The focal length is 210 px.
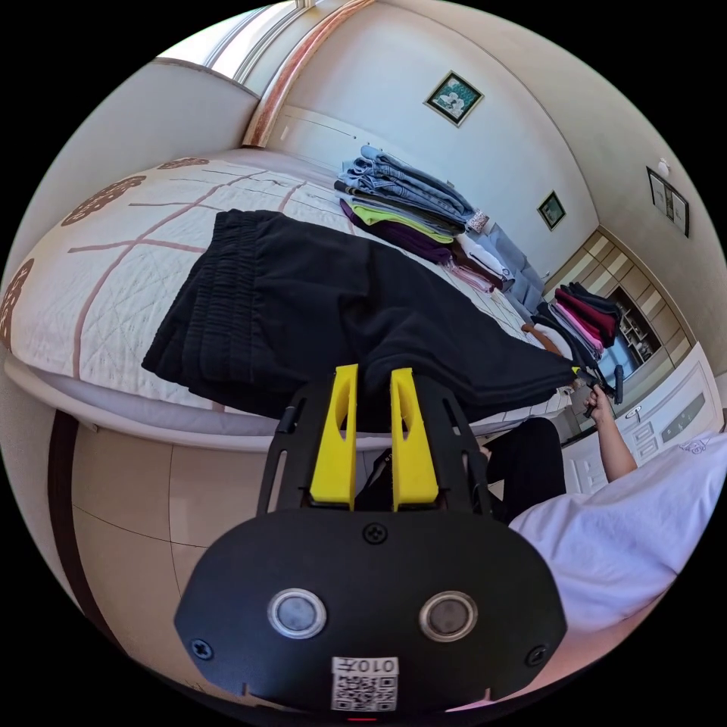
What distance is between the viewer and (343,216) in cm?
60.0

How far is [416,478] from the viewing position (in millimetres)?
68

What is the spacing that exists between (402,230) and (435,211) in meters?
0.14

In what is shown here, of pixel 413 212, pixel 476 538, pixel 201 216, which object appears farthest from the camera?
pixel 413 212

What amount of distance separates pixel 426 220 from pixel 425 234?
0.05 m

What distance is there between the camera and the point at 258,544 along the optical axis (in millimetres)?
42

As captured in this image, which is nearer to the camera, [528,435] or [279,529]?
[279,529]

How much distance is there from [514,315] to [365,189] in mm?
1143

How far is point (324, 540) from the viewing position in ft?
0.15

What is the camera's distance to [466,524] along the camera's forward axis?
47mm

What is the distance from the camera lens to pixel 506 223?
2.38 m

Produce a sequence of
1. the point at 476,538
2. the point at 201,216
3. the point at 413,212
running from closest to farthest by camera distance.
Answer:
the point at 476,538 → the point at 201,216 → the point at 413,212

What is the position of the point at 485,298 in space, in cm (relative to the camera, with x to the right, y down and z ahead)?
(59.0, -35.3, 90.7)

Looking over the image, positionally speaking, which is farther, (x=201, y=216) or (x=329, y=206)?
(x=329, y=206)

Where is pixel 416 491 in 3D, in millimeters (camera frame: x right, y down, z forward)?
(17, 40, 64)

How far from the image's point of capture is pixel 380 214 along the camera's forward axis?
0.58 metres

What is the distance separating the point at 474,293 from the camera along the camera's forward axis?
2.727ft

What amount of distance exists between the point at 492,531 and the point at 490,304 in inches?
41.92

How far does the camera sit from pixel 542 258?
114.24 inches

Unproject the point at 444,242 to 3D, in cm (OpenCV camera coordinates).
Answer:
(31.8, -51.1, 72.3)

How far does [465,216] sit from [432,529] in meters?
0.91

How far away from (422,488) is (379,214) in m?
0.74

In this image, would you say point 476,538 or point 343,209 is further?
point 343,209
